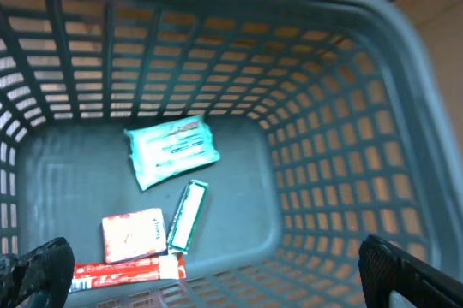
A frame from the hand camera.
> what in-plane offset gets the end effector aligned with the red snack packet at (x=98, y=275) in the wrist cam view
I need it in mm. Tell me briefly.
Roughly 144 mm to the left and 207 mm down.
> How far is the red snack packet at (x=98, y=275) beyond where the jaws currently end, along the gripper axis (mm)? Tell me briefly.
Looks like 165 mm.
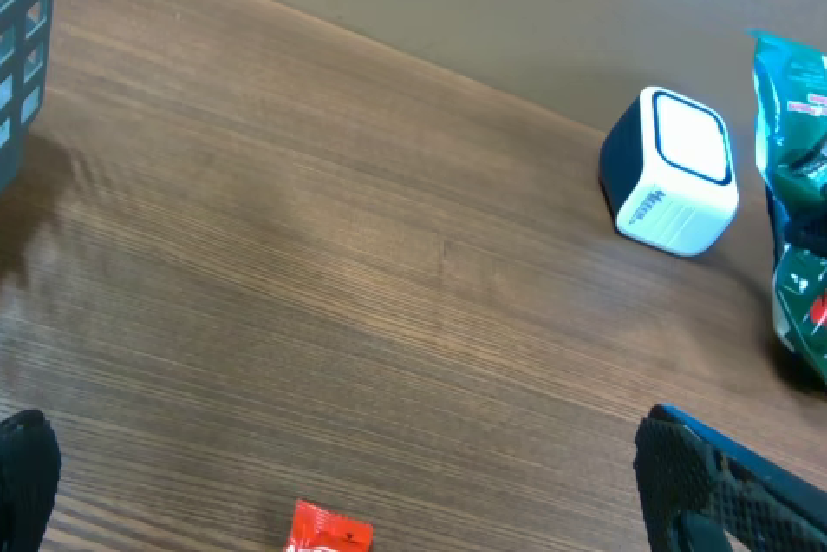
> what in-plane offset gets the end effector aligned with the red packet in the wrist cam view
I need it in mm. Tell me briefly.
Roughly 11 mm to the left and 120 mm down.
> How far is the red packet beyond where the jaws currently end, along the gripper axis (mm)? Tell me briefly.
Looks like 75 mm.
